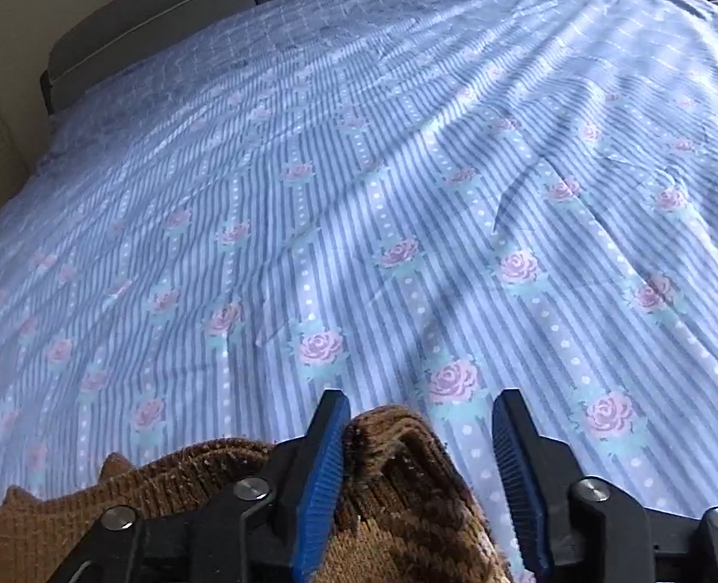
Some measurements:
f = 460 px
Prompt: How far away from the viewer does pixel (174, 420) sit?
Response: I'd say 21 cm.

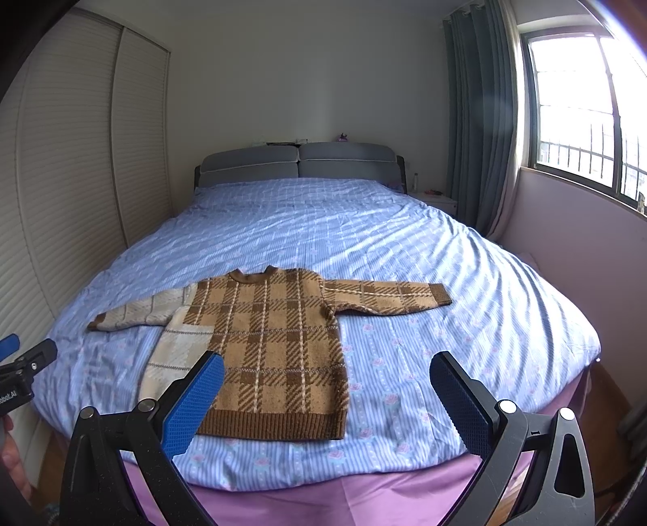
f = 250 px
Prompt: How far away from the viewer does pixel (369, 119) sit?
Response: I'd say 207 cm.

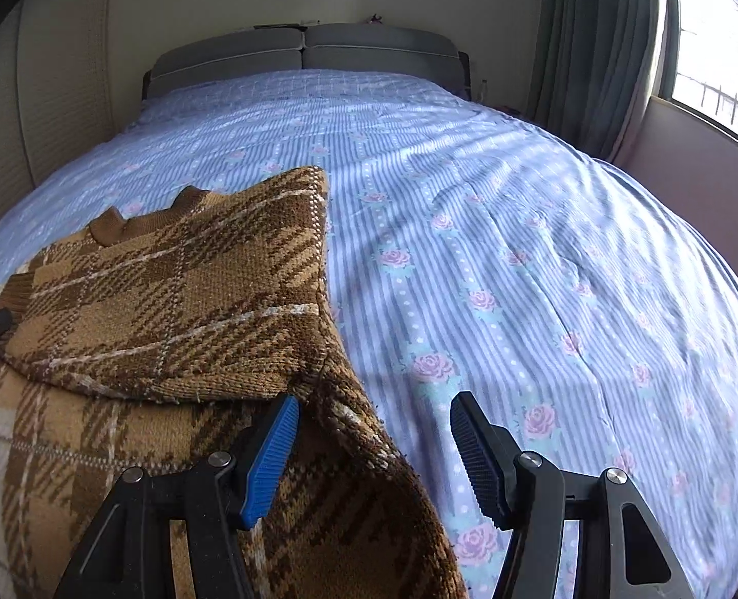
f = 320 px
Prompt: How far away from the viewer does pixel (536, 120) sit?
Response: I'd say 170 cm.

